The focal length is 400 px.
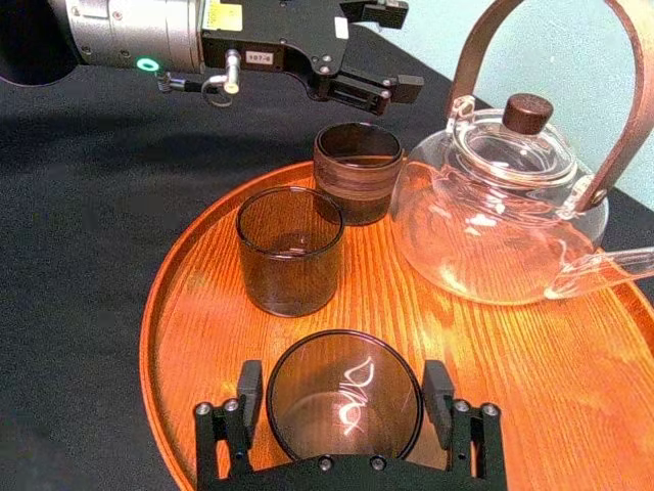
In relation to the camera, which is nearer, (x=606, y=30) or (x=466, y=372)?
(x=466, y=372)

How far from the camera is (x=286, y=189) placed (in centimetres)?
27.3

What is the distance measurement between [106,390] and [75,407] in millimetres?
17

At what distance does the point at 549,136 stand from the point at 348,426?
209mm

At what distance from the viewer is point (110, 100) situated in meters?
0.478

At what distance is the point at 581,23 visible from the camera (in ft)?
1.297

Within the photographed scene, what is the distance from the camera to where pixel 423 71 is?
59.4 cm

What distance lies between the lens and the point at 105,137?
420 mm

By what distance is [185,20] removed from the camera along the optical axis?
0.255 metres

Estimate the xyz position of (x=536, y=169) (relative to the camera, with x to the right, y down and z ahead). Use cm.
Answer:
(12.5, -5.0, 24.0)

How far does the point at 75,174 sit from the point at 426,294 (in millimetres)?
334

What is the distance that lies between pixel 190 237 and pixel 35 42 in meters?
0.152

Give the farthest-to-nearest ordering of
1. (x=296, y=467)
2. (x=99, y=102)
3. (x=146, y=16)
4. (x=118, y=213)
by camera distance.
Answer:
(x=99, y=102) → (x=118, y=213) → (x=146, y=16) → (x=296, y=467)

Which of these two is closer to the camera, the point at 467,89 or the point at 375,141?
the point at 467,89

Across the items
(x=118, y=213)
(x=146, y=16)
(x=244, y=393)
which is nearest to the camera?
(x=244, y=393)

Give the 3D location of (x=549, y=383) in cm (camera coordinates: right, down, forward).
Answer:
(13.3, 7.9, 24.1)

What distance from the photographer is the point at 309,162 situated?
0.374 metres

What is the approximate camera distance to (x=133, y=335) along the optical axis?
0.253 m

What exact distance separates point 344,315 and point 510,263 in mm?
110

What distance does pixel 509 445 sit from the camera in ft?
0.702

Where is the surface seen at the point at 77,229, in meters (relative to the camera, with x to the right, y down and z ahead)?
(-0.202, -0.018, 0.319)

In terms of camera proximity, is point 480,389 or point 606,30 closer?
point 480,389

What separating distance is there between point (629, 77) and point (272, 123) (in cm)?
35.5
